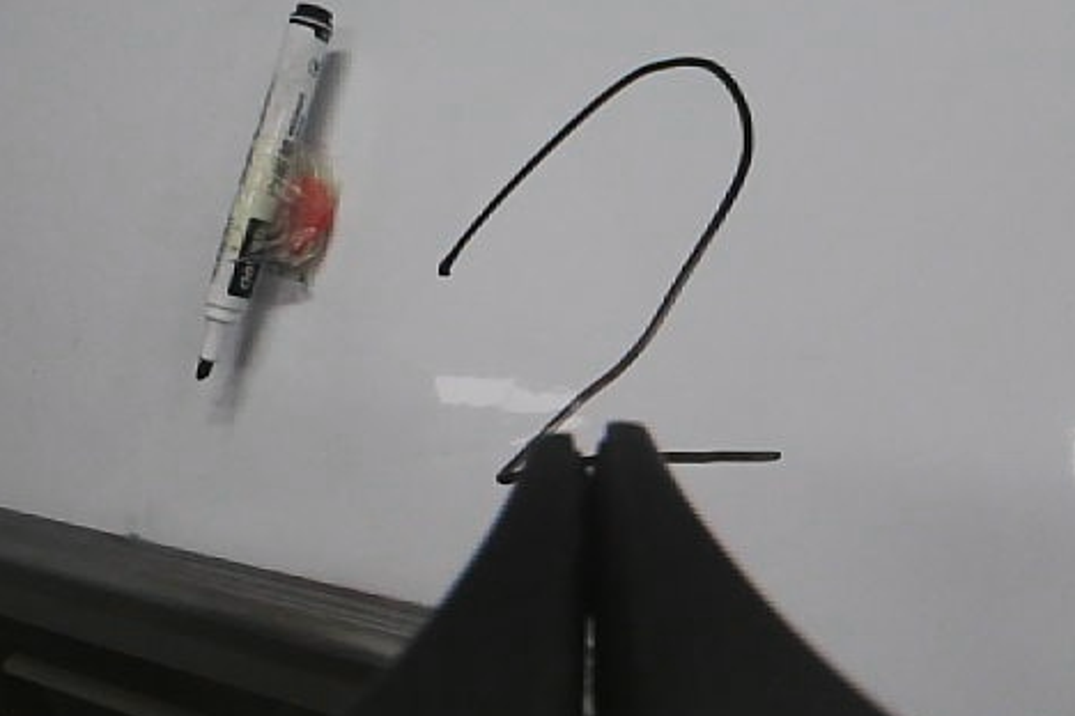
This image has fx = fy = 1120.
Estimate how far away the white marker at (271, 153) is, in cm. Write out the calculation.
Real size: about 13.6 cm
Opposite edges: (203, 376), (317, 8)
Size in pixels = sqrt((317 - 203)^2 + (376 - 8)^2) = 385 px
Depth = focal length * real size / size in pixels = 1120 * 13.6 / 385 = 39.6 cm
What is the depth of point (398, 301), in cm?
38.5
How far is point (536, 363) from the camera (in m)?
0.354
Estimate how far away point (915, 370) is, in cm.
30.0
